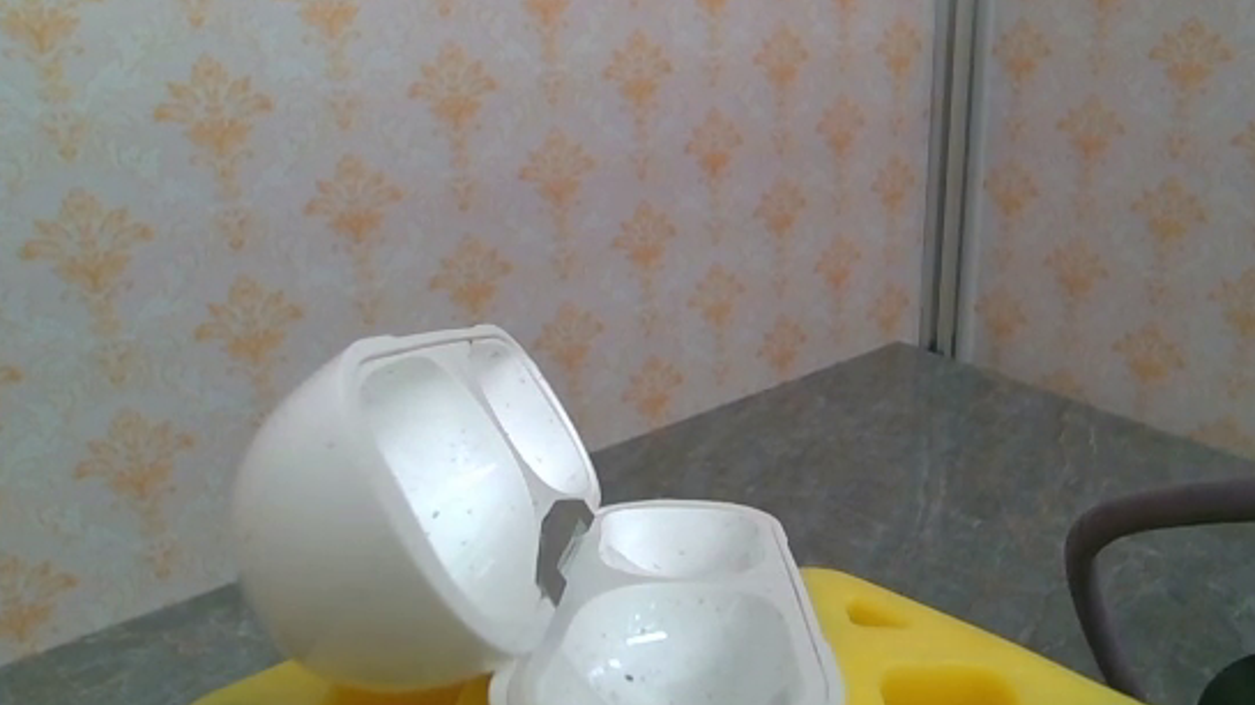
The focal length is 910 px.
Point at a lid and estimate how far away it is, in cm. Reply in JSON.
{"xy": [364, 588], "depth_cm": 5.4}
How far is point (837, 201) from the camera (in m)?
0.809
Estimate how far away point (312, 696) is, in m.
0.068
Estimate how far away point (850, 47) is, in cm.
77.9
